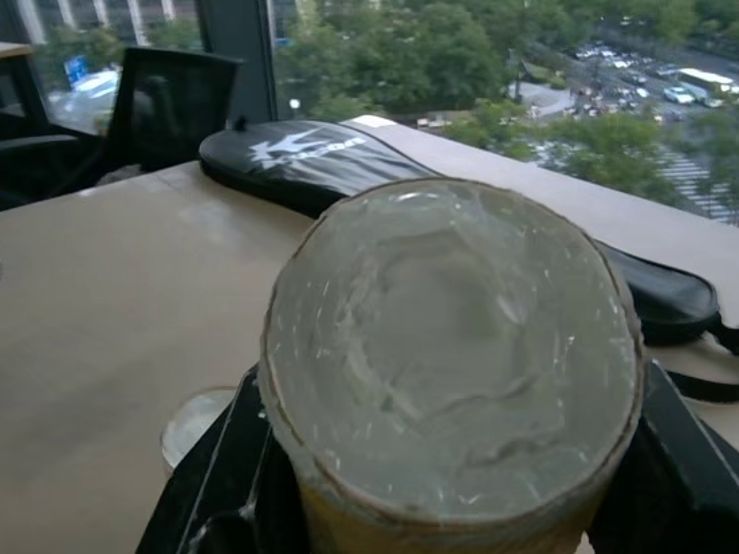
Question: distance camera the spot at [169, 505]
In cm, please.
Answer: 6.1 centimeters

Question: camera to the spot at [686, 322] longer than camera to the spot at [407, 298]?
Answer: yep

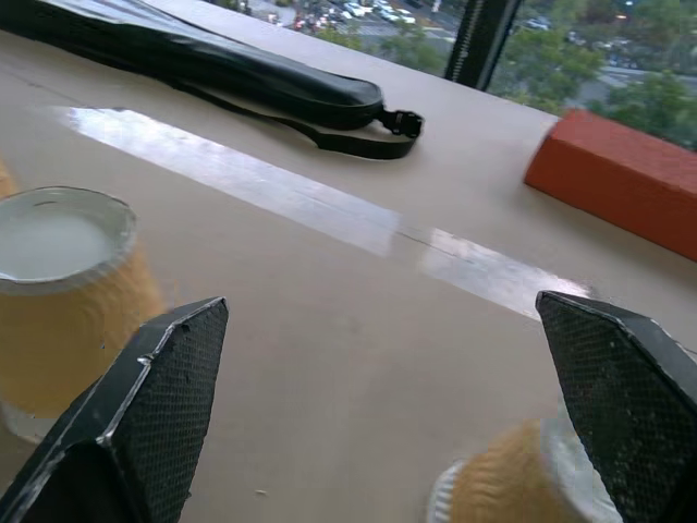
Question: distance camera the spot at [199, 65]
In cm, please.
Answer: 41.5 centimeters

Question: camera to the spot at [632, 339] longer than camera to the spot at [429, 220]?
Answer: nope

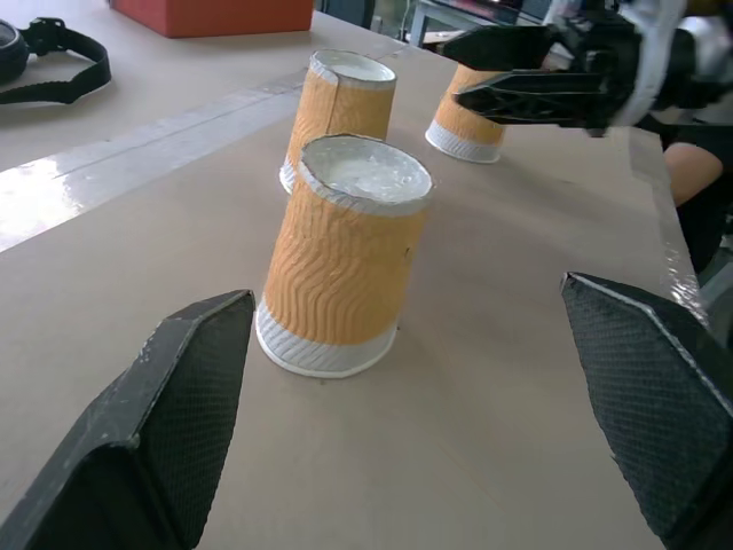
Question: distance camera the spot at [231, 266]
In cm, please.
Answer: 23.0 centimeters

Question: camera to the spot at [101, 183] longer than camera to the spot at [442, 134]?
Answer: nope

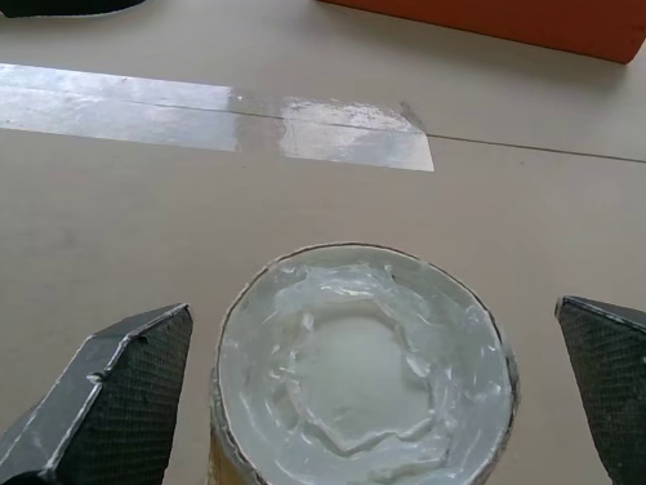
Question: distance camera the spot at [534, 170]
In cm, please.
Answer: 24.9 centimeters

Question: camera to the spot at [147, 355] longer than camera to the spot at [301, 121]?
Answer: nope

